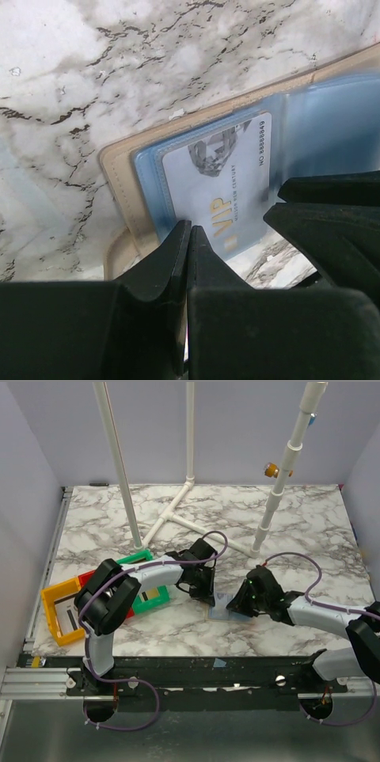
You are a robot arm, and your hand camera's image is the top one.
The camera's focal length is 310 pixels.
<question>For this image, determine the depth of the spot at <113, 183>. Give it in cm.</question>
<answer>12.8 centimetres</answer>
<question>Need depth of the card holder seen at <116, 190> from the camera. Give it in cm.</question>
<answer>13.1 centimetres</answer>
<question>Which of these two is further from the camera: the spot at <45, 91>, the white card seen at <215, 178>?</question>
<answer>the white card seen at <215, 178></answer>
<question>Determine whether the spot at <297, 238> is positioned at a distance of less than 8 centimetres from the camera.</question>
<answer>no</answer>
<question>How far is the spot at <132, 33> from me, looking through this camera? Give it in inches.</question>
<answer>4.0 inches</answer>
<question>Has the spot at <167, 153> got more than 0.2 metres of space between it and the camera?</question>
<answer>no</answer>
